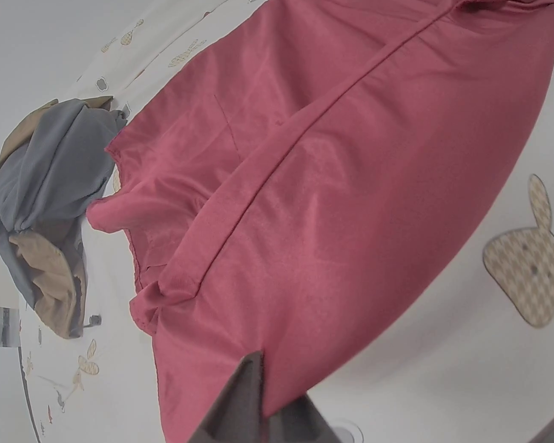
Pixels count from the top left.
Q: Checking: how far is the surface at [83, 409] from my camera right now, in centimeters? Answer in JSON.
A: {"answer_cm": 15.6}
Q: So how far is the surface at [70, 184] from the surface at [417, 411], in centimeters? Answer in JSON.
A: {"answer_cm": 41.6}
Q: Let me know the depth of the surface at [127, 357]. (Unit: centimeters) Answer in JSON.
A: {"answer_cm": 15.3}
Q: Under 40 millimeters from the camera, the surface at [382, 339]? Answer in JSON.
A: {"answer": false}
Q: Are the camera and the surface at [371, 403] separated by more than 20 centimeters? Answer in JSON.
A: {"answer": false}
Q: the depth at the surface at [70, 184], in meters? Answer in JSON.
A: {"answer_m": 0.229}
